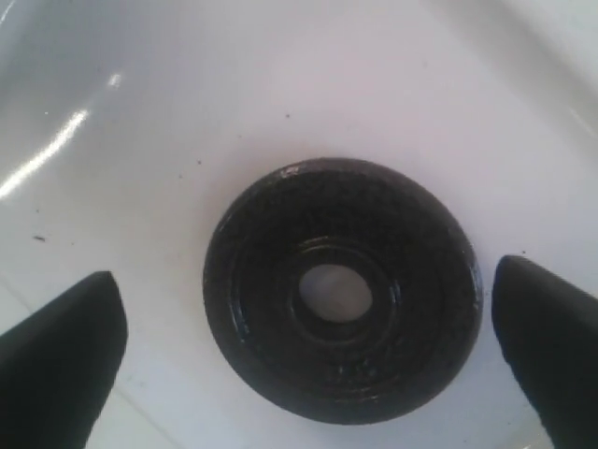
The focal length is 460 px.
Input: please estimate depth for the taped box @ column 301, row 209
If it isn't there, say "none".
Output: none
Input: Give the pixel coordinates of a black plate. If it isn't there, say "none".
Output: column 340, row 369
